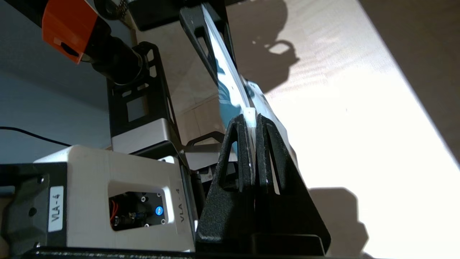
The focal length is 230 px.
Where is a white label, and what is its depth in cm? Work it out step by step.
Position in the image: (56, 190)
Edges: (55, 231), (57, 186)
Size in the image = sqrt((57 - 55)^2 + (231 - 186)^2) = 45 px
Physical size: about 4.1 cm
Distance from the camera = focal length * physical size / size in the image = 230 * 4.1 / 45 = 21.0 cm
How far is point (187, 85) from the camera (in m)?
1.44
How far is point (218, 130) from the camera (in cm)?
126.5
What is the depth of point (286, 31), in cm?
34.6
